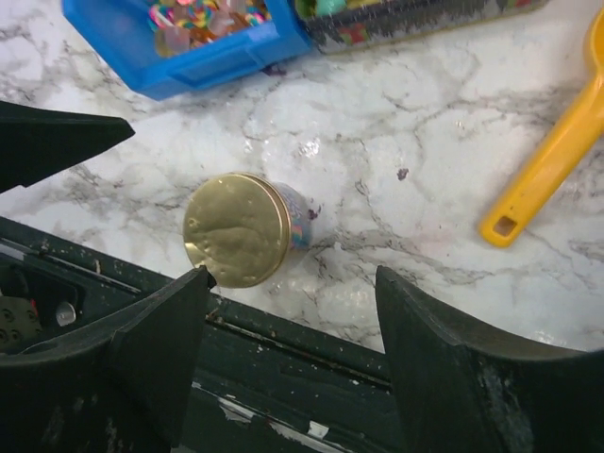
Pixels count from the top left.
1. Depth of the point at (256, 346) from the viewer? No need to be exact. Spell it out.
Thirty-three centimetres.
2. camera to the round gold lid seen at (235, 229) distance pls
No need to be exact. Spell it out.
Twenty-six centimetres.
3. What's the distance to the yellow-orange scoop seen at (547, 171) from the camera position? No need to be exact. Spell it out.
Twenty-two centimetres.
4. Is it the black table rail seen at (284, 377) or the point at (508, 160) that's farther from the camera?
The black table rail seen at (284, 377).
